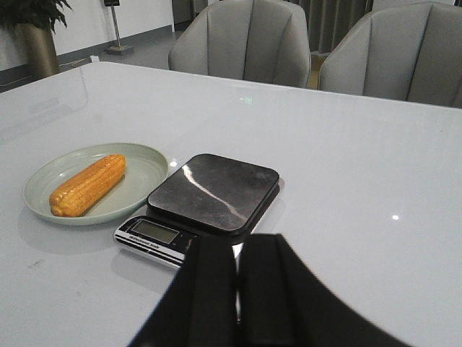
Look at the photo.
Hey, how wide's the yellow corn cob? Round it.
5 centimetres
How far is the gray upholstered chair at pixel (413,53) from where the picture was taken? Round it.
104 centimetres
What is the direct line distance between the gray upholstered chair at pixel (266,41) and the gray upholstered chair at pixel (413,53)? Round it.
44 centimetres
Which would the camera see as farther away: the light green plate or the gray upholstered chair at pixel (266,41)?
The gray upholstered chair
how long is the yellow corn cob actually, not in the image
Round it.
13 centimetres
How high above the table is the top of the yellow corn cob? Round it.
5 centimetres
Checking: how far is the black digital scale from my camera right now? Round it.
45 centimetres
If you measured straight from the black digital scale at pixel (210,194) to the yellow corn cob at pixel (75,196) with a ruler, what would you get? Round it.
17 centimetres
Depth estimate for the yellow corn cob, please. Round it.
45 centimetres
